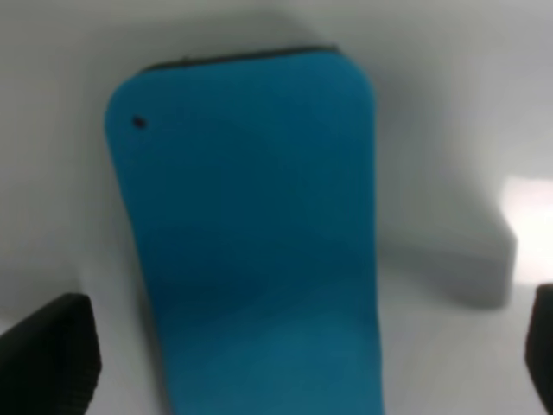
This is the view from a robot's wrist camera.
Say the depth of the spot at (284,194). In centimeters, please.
Around 10.2 cm.
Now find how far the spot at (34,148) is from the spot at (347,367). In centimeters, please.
Around 8.1 cm.
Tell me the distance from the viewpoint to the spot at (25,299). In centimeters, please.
Around 11.9 cm.
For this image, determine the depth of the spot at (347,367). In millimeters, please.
Around 117 mm.
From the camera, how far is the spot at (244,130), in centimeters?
Around 9.8 cm.
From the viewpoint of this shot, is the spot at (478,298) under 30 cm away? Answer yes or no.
Yes.
